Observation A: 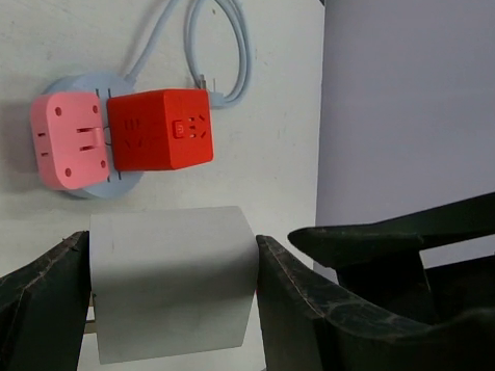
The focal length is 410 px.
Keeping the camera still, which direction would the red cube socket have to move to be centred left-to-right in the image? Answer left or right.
right
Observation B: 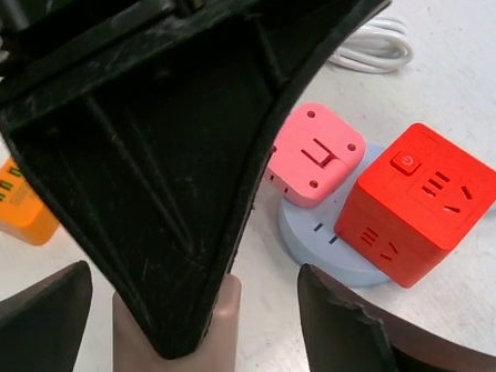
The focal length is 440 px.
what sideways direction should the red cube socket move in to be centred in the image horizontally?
left
